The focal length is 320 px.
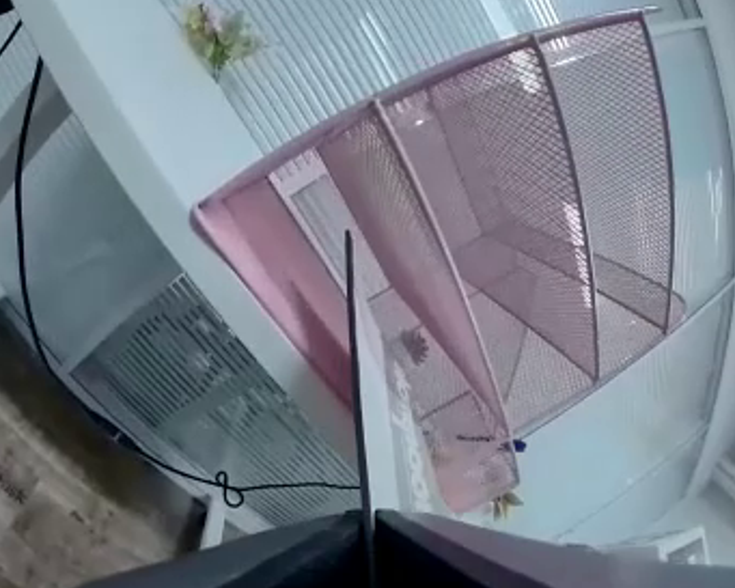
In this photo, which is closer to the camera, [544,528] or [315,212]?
[315,212]

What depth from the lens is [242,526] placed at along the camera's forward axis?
36.80 inches

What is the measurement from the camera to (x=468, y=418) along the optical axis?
0.265m

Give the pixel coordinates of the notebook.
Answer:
(356, 416)

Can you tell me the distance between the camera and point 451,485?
253 mm

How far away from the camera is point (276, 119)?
63.9 cm

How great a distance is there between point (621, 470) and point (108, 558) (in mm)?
2140

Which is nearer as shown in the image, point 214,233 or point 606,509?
point 214,233

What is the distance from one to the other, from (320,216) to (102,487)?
863 mm

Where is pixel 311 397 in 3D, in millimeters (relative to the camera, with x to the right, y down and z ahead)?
(-28, 51, 154)

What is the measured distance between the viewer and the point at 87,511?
1.678ft

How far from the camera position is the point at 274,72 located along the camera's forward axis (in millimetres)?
605

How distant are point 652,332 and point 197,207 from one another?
0.322 meters

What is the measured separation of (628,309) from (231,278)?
31.6 cm

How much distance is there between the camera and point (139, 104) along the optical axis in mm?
127

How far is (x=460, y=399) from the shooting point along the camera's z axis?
0.877ft

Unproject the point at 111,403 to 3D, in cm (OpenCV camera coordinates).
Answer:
(-72.3, 28.6, 73.6)

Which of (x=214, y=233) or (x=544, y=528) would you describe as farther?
(x=544, y=528)
